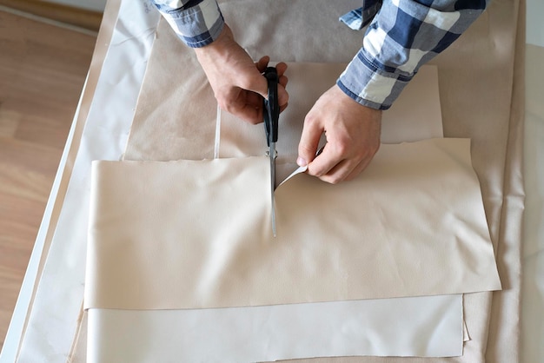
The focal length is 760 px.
Measured point to point, the spot at pixel (517, 258) and the scissors at (271, 129) are 377 mm apart.
The estimated depth of the scissor blade at (273, 183) from the camera is 1029 mm.
The depth at the shirt cuff at (371, 83) is 971 mm.
The cream colored textile at (311, 240) is at a depth of 1011 mm.
Along the camera's viewing axis, the spot at pixel (99, 115) is 1103 mm out.
Measured from the camera, the scissors at (271, 129) are 1018 mm away.
The camera sees the spot at pixel (388, 192) at a depth of 1041 mm.
